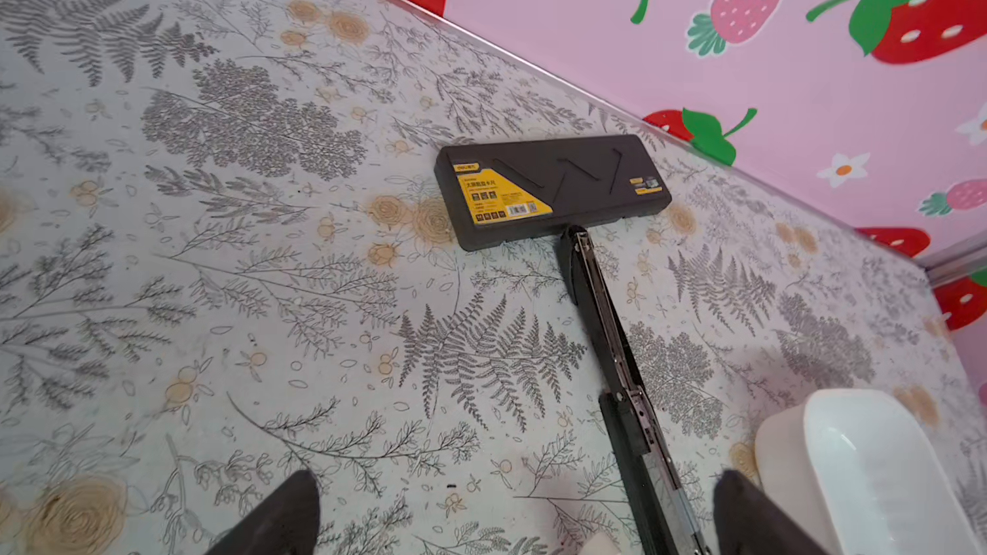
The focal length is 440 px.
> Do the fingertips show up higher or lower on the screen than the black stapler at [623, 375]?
lower
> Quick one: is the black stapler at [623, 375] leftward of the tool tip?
no
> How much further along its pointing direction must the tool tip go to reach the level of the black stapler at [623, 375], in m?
approx. 0.210 m
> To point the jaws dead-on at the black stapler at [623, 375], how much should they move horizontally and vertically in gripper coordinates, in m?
0.087 m right, 0.162 m down
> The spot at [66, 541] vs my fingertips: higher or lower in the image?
lower
